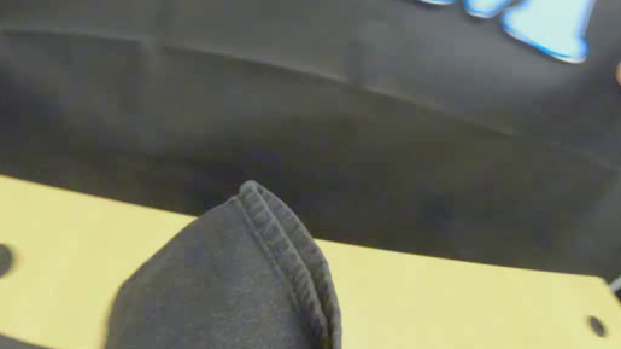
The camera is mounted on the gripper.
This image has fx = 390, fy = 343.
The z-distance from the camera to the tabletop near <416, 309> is 473 millimetres.
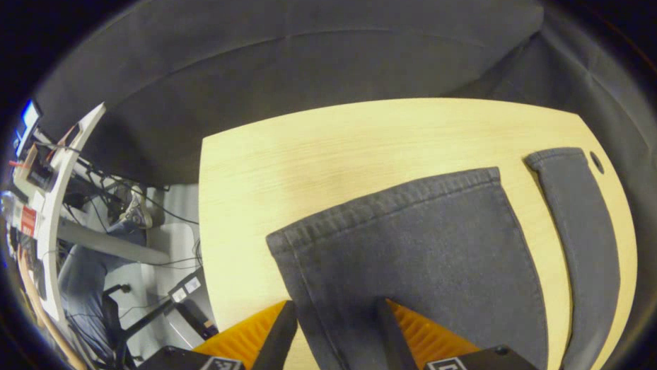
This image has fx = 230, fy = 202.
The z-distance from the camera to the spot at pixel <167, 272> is 886 millimetres.
